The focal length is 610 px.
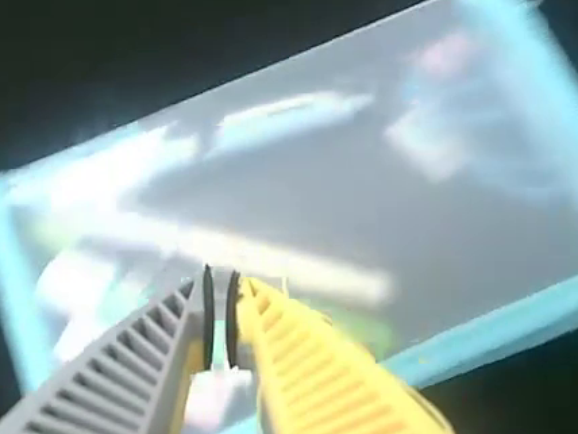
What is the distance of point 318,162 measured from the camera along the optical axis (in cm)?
26.5

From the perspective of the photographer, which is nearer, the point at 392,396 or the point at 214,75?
the point at 392,396

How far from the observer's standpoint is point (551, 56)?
28.8cm

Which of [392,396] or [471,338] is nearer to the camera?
[392,396]

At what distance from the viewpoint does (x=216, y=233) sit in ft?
0.823

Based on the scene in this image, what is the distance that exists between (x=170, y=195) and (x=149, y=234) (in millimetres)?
20

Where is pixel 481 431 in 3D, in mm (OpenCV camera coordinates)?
(65, 72, 211)

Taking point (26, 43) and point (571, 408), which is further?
point (26, 43)

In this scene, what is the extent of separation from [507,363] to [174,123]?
0.169 m

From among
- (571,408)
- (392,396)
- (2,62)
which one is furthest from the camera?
(2,62)

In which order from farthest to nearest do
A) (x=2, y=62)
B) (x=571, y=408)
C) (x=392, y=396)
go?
(x=2, y=62)
(x=571, y=408)
(x=392, y=396)

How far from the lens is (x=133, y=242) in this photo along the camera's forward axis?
25.0 centimetres

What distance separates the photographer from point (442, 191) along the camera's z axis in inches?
10.12

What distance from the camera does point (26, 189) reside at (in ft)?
0.859

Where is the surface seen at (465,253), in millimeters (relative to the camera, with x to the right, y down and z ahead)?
(69, 14, 244)

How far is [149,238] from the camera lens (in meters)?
0.251

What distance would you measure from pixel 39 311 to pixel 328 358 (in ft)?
0.546

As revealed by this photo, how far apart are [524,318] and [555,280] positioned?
0.021 m

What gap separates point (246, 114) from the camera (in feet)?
0.913

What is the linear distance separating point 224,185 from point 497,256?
0.374 feet

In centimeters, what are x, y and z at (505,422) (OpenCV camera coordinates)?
(7.3, 6.9, 21.2)

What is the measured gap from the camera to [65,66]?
0.290 meters

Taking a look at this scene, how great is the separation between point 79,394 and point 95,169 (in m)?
0.187
